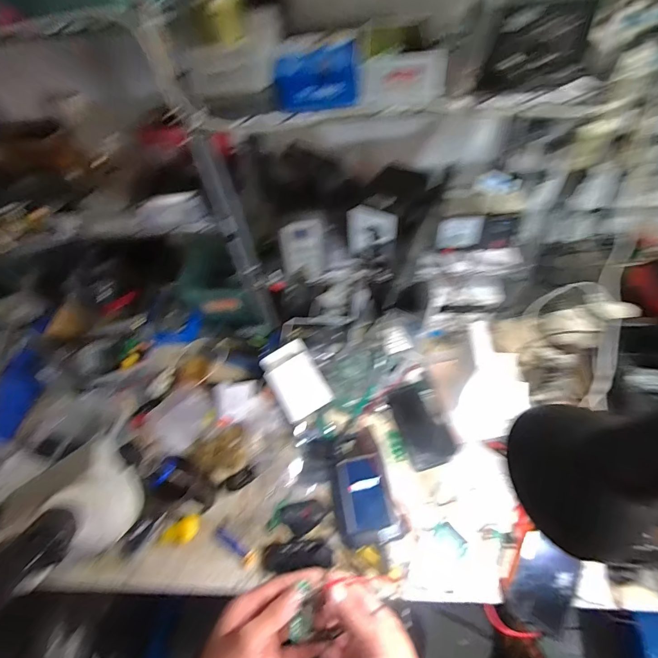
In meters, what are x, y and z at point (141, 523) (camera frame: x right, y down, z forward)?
(-0.318, 0.331, 0.603)

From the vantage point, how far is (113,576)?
586 mm

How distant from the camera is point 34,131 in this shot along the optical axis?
81.1 centimetres

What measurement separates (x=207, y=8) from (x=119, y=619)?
5.144 ft

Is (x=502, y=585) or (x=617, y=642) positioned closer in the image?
(x=502, y=585)

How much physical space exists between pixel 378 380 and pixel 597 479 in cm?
46.0

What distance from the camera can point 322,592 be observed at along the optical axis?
34.5cm

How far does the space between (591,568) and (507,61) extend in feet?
2.332

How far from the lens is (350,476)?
2.012 ft

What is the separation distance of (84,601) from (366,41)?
126.7 centimetres

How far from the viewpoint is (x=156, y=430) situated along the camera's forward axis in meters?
0.717

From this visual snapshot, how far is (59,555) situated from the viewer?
34.2cm

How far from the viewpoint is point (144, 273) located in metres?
0.844

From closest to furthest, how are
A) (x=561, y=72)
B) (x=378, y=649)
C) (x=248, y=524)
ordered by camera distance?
(x=378, y=649), (x=561, y=72), (x=248, y=524)

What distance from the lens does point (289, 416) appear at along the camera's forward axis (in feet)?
2.269

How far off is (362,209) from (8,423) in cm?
84.2

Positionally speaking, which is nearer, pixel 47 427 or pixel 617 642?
pixel 47 427

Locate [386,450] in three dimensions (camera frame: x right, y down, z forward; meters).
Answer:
(0.110, 0.232, 0.668)

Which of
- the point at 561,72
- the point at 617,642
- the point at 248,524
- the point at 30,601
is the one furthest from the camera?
the point at 617,642

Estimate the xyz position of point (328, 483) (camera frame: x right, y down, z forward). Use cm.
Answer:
(0.0, 28.1, 64.0)

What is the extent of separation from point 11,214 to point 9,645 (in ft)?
2.807

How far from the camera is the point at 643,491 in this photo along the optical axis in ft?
0.777

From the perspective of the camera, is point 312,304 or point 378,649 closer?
point 378,649
